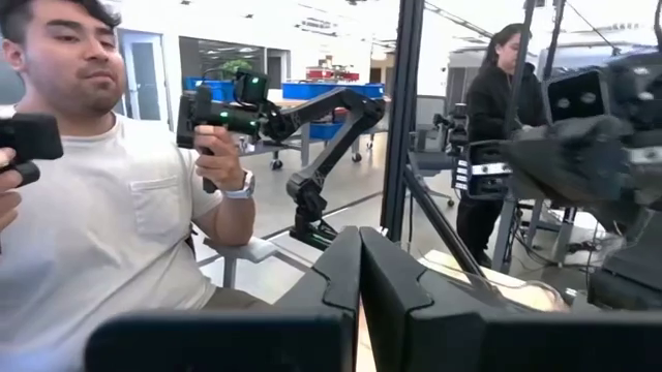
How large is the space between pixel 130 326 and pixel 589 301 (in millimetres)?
603

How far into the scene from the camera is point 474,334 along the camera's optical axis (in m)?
0.04

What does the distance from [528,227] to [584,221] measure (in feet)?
2.03

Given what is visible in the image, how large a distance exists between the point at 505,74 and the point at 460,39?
3.06 meters

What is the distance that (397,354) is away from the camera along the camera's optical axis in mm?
67

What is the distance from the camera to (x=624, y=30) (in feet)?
11.93

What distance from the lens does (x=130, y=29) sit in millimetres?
4376

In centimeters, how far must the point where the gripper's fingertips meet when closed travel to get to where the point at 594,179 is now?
21.3

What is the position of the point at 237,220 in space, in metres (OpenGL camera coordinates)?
(-0.219, -0.086, -0.795)

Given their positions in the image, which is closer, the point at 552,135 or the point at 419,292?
the point at 419,292

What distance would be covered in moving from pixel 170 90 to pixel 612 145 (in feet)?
17.09

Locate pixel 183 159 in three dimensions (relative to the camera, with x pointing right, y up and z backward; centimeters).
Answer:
(-33.0, 5.5, -75.5)

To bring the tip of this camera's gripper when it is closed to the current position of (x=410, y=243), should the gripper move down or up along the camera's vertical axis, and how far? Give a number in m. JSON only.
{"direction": "down", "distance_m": 0.101}

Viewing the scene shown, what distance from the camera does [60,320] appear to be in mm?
556

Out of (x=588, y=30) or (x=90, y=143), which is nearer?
(x=90, y=143)

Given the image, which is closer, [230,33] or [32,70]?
[32,70]

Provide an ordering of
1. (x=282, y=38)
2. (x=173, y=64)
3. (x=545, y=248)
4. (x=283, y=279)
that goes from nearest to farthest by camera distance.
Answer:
(x=283, y=279), (x=545, y=248), (x=173, y=64), (x=282, y=38)

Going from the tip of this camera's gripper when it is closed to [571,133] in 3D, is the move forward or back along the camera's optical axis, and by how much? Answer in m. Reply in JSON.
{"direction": "forward", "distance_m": 0.125}

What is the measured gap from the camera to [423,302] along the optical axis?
61mm

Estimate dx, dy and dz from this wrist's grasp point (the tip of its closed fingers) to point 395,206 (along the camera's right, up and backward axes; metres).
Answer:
(0.113, -0.023, -0.526)

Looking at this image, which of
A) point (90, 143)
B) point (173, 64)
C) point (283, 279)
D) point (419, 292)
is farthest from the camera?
point (173, 64)

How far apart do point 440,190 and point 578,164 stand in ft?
12.62

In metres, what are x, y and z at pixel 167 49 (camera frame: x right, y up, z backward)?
(-2.222, 1.844, -4.545)

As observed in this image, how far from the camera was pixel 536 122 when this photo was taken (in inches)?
68.87

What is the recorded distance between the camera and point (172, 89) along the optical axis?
4.66 meters

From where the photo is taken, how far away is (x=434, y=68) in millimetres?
4367

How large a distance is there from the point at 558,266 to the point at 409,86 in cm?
237.4
